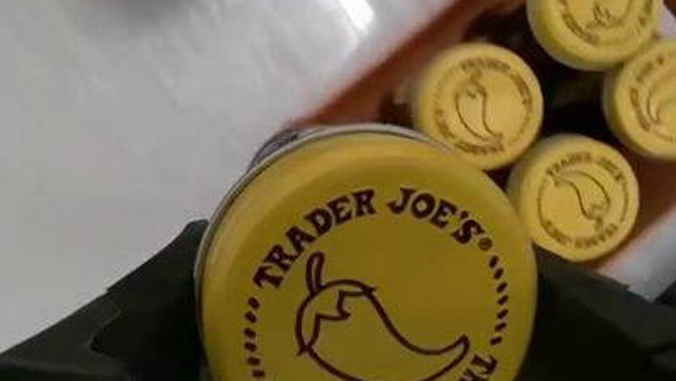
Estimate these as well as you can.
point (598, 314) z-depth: 2.9 inches
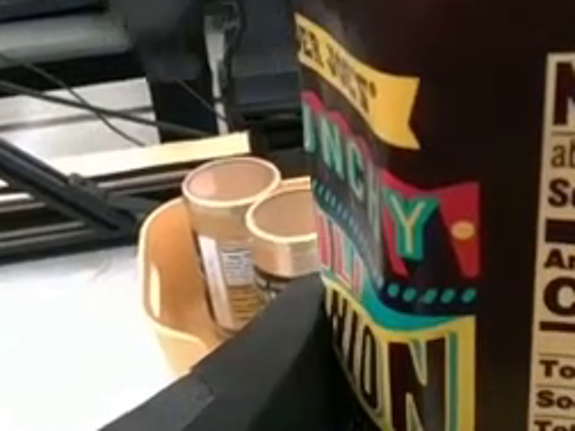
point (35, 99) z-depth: 36.0 inches
